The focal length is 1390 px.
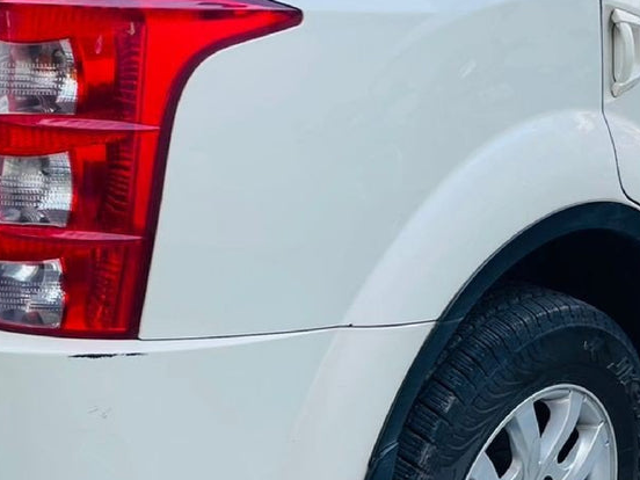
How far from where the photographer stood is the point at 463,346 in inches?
86.9

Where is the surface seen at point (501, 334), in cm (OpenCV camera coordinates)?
(29, 15, 224)

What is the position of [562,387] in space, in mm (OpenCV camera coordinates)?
(411, 249, 2377)

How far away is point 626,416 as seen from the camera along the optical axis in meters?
2.56

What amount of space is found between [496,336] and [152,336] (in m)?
0.66

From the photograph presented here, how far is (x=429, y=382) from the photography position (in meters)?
2.16

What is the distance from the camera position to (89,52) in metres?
1.74

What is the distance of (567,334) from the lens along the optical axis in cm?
235

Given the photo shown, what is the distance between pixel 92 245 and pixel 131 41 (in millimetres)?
262

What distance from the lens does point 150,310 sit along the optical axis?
1.78 meters

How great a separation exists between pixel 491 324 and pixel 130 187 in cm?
74

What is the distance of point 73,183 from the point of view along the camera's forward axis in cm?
176

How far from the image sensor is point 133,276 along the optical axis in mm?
1772

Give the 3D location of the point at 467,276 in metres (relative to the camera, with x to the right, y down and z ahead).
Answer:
(0.22, 0.05, 2.10)

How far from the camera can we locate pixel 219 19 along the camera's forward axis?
1774 mm

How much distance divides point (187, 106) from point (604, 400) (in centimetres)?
110
